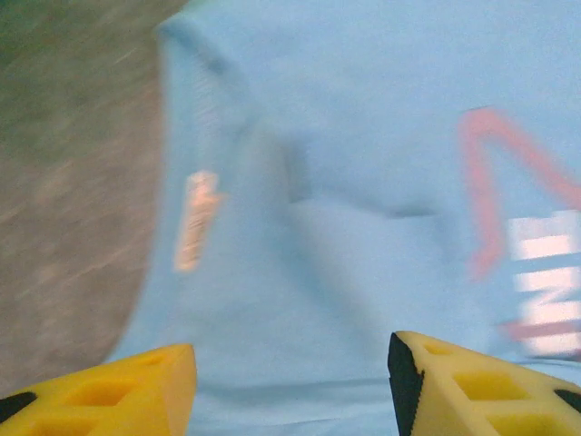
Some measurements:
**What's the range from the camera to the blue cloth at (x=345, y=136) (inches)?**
7.3 inches

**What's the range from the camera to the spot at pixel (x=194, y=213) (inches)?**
7.2 inches

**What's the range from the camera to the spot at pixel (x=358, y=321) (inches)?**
7.4 inches

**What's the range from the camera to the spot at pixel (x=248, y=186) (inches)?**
7.2 inches

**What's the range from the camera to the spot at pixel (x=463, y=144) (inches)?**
7.5 inches

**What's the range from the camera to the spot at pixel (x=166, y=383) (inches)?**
2.9 inches

